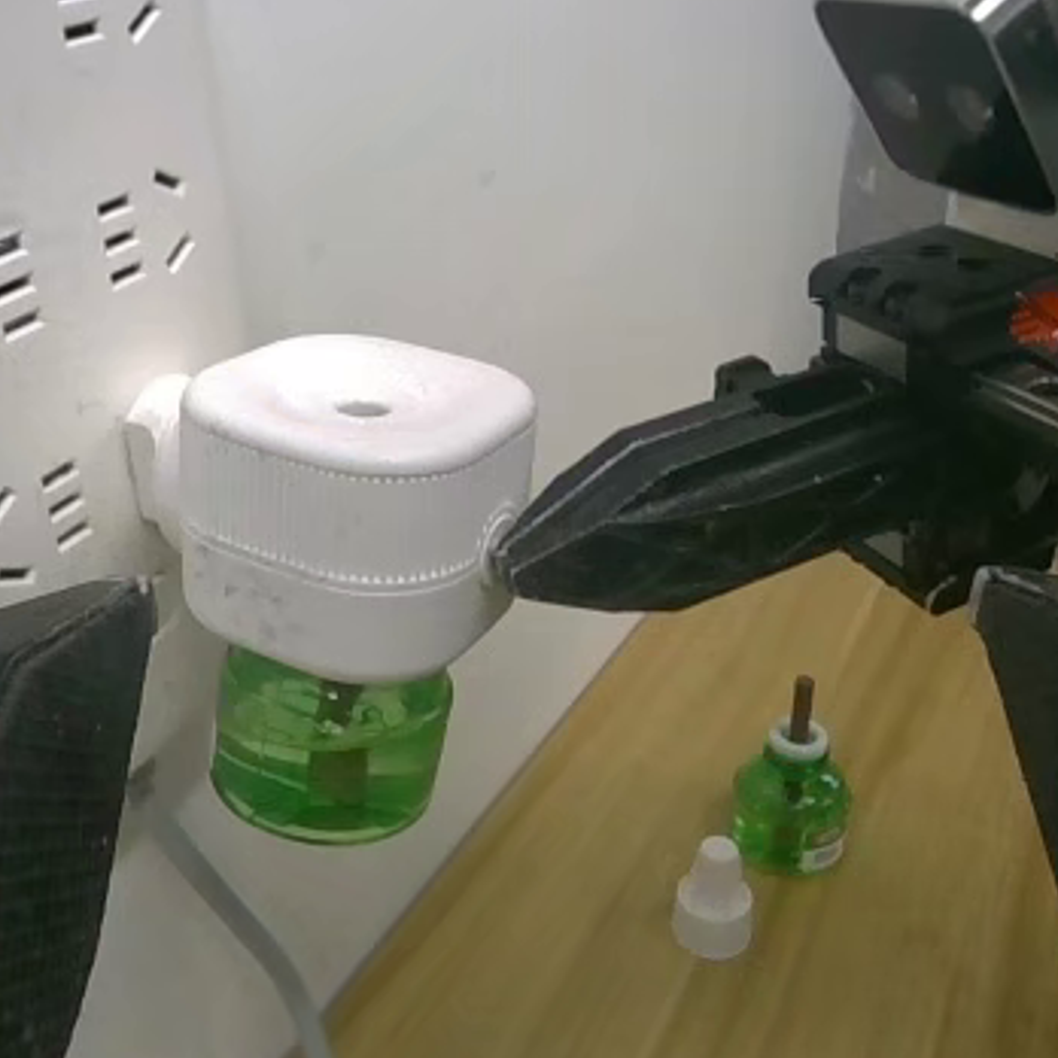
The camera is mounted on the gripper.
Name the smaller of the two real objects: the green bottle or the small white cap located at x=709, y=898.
the small white cap
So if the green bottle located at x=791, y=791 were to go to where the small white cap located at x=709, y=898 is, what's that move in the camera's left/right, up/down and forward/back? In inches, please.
left 1.5 in, then down 1.0 in, then back 1.6 in
